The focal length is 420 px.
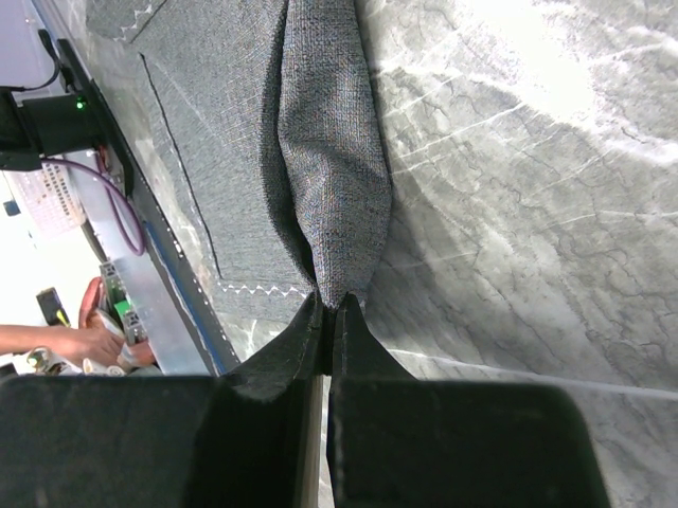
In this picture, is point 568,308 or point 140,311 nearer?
point 568,308

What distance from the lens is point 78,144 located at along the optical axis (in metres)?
0.467

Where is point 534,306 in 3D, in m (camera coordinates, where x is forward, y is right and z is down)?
(0.123, 0.055, 0.016)

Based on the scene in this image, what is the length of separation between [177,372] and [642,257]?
70.6cm

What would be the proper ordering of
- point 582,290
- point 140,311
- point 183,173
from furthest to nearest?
point 140,311 → point 183,173 → point 582,290

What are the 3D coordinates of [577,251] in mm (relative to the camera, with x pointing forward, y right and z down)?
(107, 60, 0)

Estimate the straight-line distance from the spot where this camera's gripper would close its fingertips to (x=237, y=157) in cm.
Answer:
12.1

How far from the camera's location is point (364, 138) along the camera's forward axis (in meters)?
0.143

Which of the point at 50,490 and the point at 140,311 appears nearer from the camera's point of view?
the point at 50,490

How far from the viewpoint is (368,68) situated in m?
0.141

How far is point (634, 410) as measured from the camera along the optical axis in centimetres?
11.0

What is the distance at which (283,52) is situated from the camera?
140 millimetres

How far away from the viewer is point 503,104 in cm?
10.9

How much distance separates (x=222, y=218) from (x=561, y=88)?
0.227 metres

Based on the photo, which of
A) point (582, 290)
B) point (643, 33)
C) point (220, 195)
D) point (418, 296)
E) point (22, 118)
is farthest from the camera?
point (22, 118)

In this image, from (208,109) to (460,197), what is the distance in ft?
0.551

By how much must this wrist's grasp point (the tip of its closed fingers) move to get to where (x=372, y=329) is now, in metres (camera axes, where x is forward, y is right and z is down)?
(0.045, 0.017, 0.018)

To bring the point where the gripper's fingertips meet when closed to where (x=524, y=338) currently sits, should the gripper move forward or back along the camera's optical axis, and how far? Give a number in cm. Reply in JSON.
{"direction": "back", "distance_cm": 2.0}

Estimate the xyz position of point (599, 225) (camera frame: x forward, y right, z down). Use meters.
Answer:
(0.101, 0.061, -0.006)

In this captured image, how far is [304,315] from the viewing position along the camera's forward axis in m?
0.116

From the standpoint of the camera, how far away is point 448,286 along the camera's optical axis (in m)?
0.147

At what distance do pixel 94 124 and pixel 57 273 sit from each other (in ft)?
7.778

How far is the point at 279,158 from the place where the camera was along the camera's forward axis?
0.149m

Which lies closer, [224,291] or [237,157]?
[237,157]

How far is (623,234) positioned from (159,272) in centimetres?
50.4

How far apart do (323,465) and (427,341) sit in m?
0.111

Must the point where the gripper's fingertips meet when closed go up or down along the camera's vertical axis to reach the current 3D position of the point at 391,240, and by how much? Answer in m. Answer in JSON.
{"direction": "up", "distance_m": 0.023}
